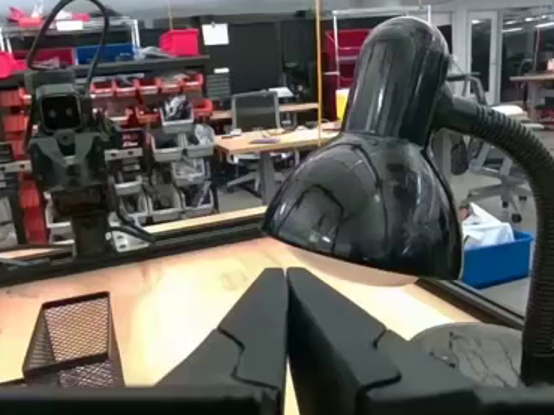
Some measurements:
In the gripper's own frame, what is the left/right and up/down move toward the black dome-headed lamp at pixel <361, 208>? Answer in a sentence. The alignment correction needed for the black dome-headed lamp at pixel <361, 208> in the gripper's frame is 55 millimeters right and 36 millimeters down.
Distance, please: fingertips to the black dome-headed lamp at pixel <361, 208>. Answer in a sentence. Measured from the fingertips, the black dome-headed lamp at pixel <361, 208> is 158 millimeters away.
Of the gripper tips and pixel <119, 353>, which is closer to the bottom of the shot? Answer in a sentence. Pixel <119, 353> is closer to the bottom edge than the gripper tips.
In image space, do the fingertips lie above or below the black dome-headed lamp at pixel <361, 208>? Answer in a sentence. The fingertips appear below the black dome-headed lamp at pixel <361, 208> in the camera image.
